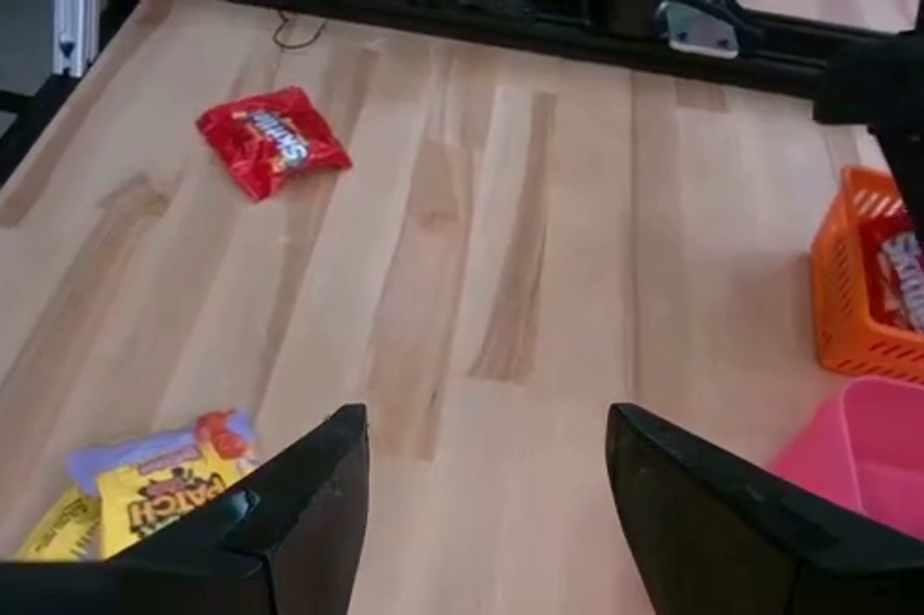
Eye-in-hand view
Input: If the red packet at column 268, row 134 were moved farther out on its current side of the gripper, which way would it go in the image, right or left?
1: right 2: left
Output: 2: left
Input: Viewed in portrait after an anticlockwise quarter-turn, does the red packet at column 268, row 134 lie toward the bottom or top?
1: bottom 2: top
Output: 1: bottom
